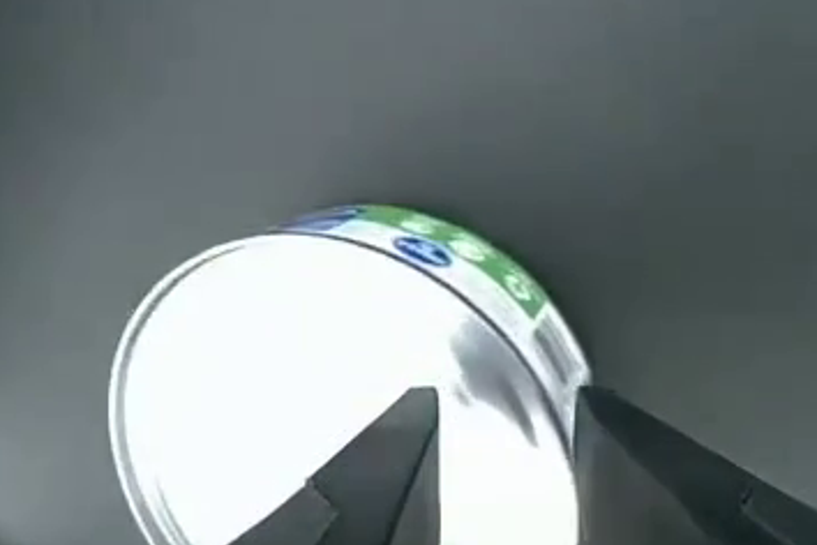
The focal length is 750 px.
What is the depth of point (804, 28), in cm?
11.2
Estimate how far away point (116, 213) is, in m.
0.161
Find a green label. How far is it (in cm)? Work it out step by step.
Position in the image: (414, 222)
Edge pixels: (381, 205), (547, 301)
Size in pixels = sqrt((547 - 381)^2 + (301 - 205)^2) = 192 px
True size: about 3.3 cm
Depth = focal length * true size / size in pixels = 750 * 3.3 / 192 = 12.9 cm
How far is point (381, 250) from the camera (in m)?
0.114
